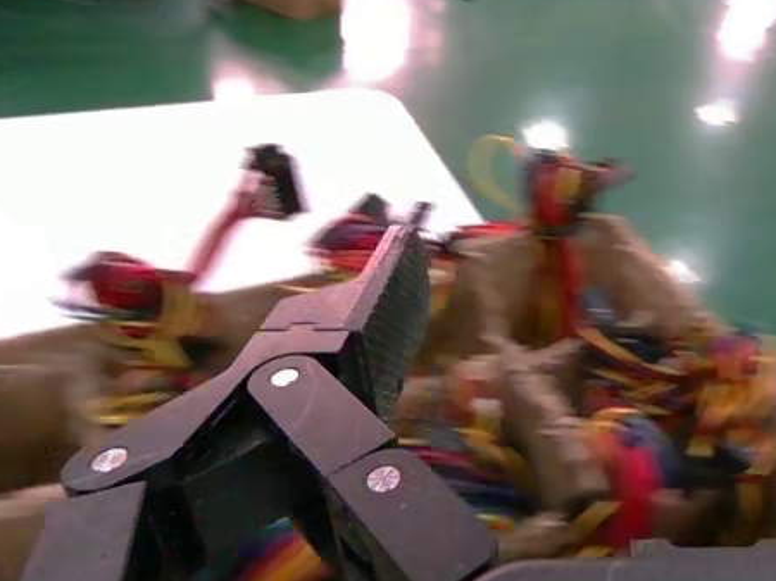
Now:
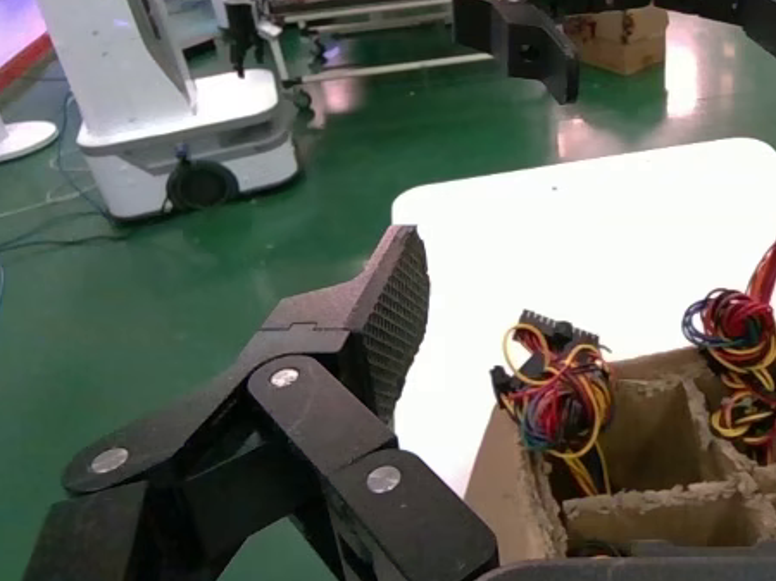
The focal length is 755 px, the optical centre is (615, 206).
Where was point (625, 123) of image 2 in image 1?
[293, 71]
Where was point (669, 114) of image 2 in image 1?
[345, 65]
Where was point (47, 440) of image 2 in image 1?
out of view
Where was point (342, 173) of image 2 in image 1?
out of view
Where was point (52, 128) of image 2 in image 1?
out of view
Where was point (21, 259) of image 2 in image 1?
out of view
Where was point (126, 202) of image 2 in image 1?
out of view
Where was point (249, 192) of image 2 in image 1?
out of view
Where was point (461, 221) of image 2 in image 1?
out of view
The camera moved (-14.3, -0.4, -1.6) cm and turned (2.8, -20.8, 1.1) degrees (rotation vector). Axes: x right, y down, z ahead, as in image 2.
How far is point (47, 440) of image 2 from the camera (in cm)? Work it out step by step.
Same point in image 1: out of view, so can't triangulate
Estimated depth ≈ 143.2 cm
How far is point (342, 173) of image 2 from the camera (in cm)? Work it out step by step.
Same point in image 1: out of view, so can't triangulate
Estimated depth ≈ 224.4 cm
